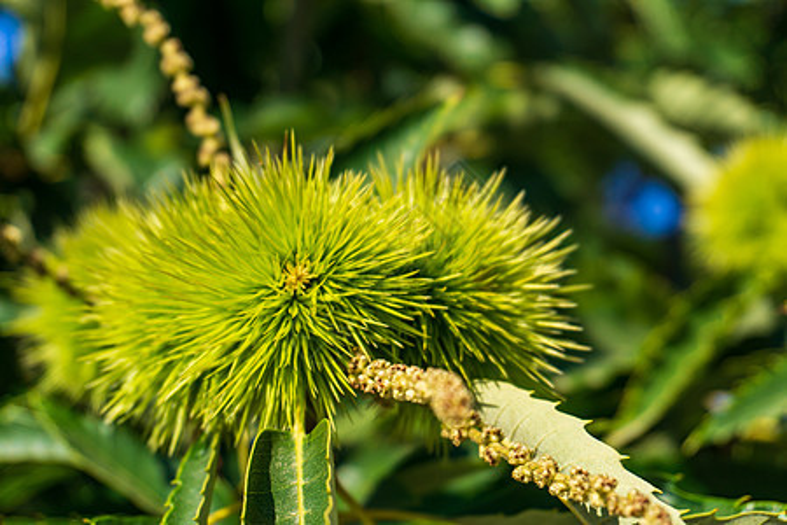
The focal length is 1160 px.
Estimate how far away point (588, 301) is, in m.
0.443
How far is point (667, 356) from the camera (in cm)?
33.6
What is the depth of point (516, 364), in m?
0.235
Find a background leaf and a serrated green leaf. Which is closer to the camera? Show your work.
Background leaf: at (109, 454), depth ≈ 29.2 cm
Serrated green leaf: at (677, 357), depth ≈ 33.6 cm
Compare the depths: 29.2 < 33.6
Closer: background leaf
